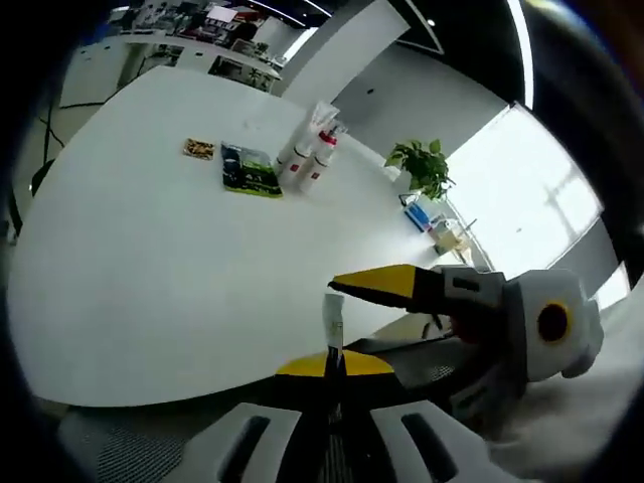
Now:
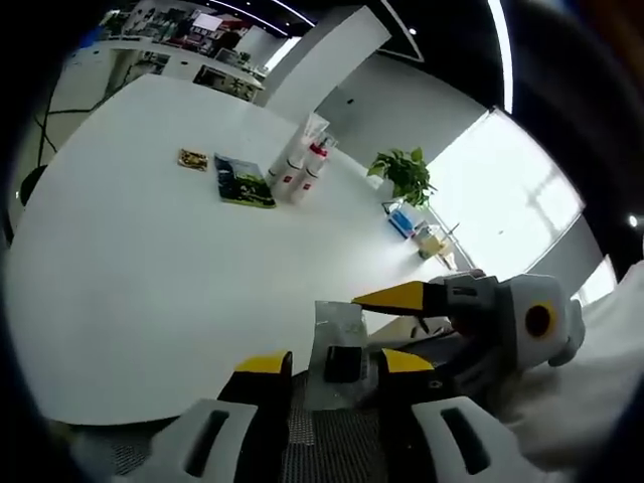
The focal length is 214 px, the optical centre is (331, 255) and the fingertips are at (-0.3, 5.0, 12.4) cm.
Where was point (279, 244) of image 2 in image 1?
[282, 234]
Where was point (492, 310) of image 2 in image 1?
[499, 310]
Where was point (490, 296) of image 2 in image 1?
[496, 293]
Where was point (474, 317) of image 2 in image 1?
[478, 318]
